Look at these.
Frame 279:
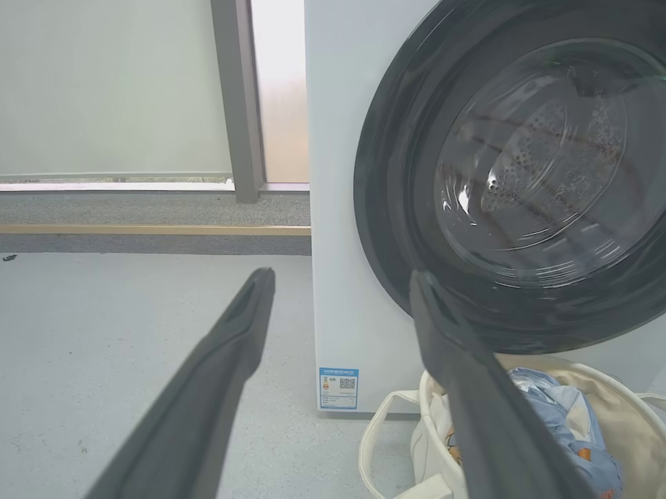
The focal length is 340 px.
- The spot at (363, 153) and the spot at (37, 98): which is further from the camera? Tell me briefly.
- The spot at (37, 98) is more distant.
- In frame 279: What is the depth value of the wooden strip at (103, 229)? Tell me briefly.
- Maybe 1.248 metres.
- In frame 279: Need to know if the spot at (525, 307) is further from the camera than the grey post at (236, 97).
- nope
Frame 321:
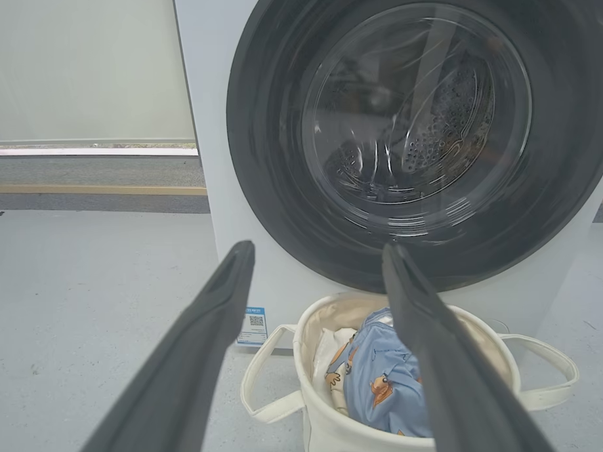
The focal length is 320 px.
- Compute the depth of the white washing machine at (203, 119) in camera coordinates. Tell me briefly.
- The camera is 0.458 metres from the white washing machine at (203, 119).
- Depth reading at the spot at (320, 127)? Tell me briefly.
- Depth: 0.464 metres.
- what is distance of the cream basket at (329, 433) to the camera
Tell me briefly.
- 0.388 metres from the camera.
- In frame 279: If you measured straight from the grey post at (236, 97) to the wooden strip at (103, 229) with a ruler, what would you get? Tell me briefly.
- My estimate is 0.670 metres.
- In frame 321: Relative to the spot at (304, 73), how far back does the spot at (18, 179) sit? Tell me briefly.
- The gap is 0.966 metres.
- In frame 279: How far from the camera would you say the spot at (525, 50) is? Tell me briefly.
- I'd estimate 0.346 metres.
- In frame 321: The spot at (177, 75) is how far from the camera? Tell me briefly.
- 1.339 metres, roughly.
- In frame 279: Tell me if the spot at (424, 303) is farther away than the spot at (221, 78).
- nope
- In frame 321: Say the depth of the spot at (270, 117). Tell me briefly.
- Its depth is about 0.436 metres.
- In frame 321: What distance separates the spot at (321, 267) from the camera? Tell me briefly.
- About 0.519 metres from the camera.
